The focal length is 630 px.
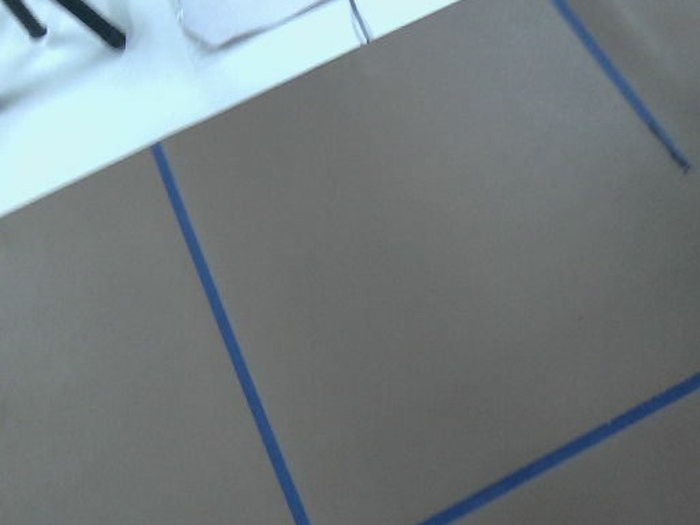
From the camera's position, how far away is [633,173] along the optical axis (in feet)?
1.745

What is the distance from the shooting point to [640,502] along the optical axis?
1.443ft

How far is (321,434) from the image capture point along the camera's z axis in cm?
48.5

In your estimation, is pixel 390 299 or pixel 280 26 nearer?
pixel 390 299

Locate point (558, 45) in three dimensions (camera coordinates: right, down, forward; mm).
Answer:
(194, -201, 588)

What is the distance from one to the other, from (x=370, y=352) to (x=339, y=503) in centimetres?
11.5

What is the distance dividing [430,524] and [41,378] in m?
0.336

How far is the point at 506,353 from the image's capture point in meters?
0.491

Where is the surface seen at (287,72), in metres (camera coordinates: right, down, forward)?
(-0.073, -0.222, 0.745)

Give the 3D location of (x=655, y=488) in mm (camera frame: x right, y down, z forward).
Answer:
(216, 160, 442)

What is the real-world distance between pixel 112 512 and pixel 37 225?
0.267 meters

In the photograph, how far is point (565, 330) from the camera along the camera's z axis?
0.492 meters

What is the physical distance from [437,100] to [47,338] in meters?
0.401

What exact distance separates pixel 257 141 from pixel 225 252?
0.113m

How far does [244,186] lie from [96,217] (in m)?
0.138

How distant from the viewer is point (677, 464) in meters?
0.446

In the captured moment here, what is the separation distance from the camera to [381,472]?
469 millimetres

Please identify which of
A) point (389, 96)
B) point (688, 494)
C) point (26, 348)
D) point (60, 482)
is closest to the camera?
point (688, 494)

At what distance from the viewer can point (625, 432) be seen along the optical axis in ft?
1.503

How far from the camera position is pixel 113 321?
1.773ft

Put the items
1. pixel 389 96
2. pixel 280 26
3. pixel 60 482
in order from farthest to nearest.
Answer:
pixel 280 26
pixel 389 96
pixel 60 482

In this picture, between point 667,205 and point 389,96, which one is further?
point 389,96

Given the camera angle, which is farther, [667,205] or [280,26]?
[280,26]
